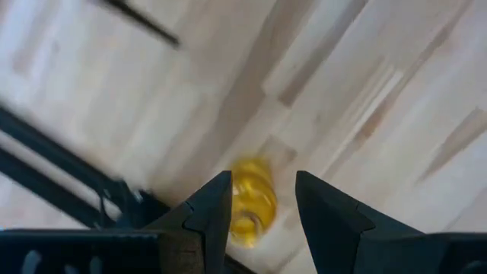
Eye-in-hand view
In the end effector frame, the vertical misalignment between the approach axis and the yellow vase at [251, 201] is 9.8 cm down.
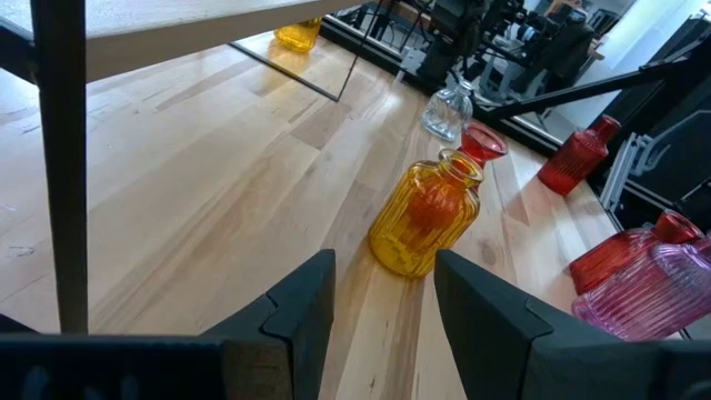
In the end effector frame, the vertical misalignment between the approach axis and the red vase at [479, 141] is 0.4 cm up.
